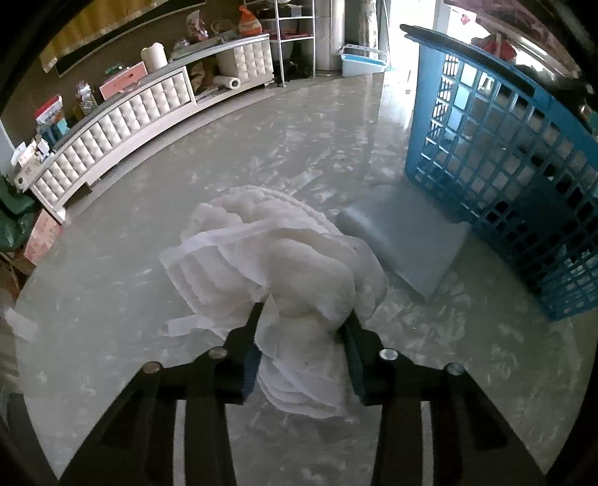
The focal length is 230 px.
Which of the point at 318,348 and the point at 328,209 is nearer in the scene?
the point at 318,348

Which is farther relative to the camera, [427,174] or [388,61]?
[388,61]

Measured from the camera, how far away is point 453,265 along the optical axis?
0.132 m

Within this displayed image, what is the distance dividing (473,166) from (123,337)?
0.264 m

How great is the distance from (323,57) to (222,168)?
1723 millimetres

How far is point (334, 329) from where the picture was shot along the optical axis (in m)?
0.093

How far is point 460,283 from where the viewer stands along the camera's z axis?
0.126m

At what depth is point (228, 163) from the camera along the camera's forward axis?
19.5 cm

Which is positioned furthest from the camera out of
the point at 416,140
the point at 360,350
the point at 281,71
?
the point at 281,71

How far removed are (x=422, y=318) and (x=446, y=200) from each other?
0.313 ft

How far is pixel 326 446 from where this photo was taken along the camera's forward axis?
0.086m

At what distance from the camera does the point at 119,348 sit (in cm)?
11.2

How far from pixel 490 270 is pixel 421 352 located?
88 millimetres

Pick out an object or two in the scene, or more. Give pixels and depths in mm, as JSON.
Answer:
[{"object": "white quilted cloth", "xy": [277, 262], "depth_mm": 102}]

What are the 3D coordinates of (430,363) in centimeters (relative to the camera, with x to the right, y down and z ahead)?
(7.4, 6.5, 10.5)

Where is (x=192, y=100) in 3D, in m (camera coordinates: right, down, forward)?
(-0.612, -0.841, 0.985)

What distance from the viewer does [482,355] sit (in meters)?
0.101

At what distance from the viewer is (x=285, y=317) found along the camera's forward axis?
0.307 ft
